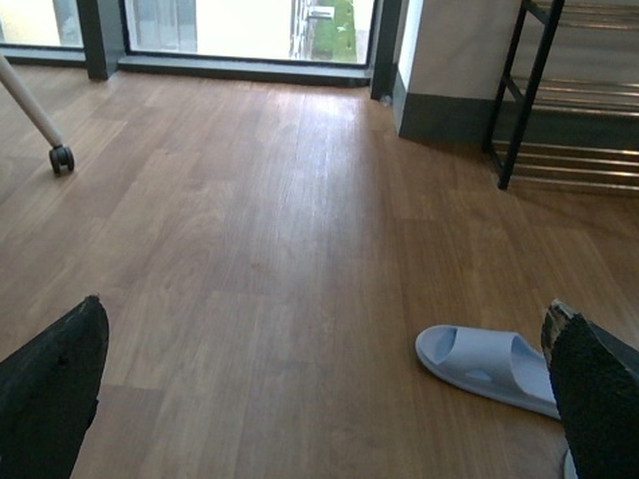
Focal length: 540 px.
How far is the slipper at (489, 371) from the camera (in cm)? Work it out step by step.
Real size ~ 8.0 cm
Endpoints: (482, 394), (502, 331)
Size in the image = sqrt((502 - 482)**2 + (394 - 331)**2) = 66 px
Distance from the camera = focal length * real size / size in the image = 540 * 8.0 / 66 = 65.5 cm
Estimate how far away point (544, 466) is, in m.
0.592
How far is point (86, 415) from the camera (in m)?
0.093
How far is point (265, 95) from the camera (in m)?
1.470
